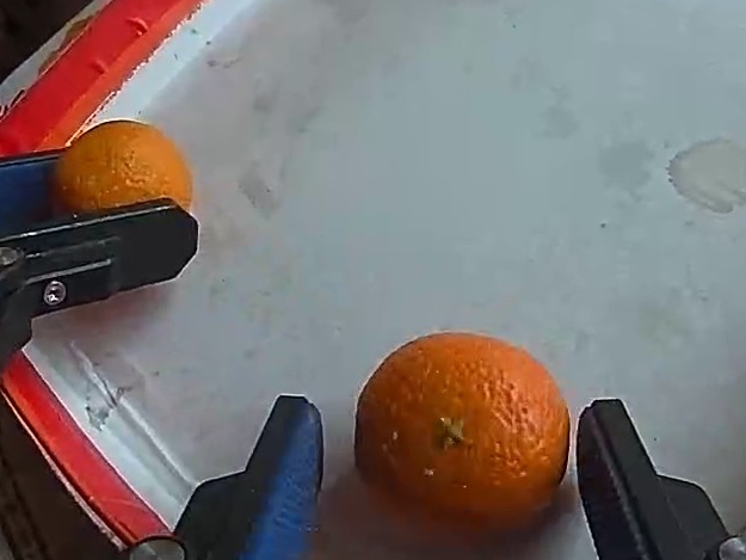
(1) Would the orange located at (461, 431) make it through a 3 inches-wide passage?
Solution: Yes
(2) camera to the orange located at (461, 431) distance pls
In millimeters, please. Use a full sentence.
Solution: The z-distance from the camera to the orange located at (461, 431) is 109 millimeters.
